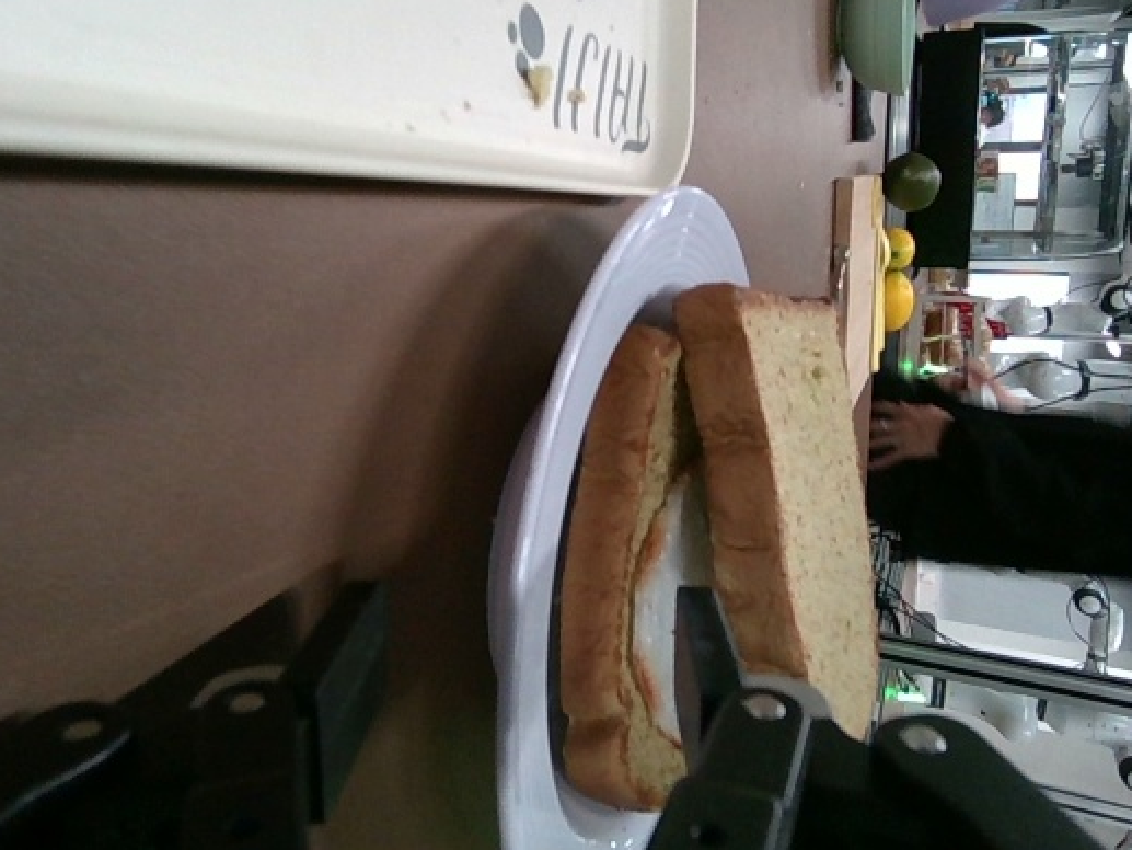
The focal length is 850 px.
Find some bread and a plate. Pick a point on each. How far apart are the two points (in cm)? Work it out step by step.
Bread: at (642, 441), depth: about 22.6 cm
Plate: at (675, 244), depth: about 24.0 cm
Offset across the image: about 5.5 cm
Depth offset = 24.0 - 22.6 = 1.4 cm
Total distance = sqrt(offset across the image^2 + depth offset^2) = sqrt(5.5^2 + 1.4^2) = 5.7 cm
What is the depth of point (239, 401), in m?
0.138
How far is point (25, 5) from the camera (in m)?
0.101
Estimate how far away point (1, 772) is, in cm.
9.8
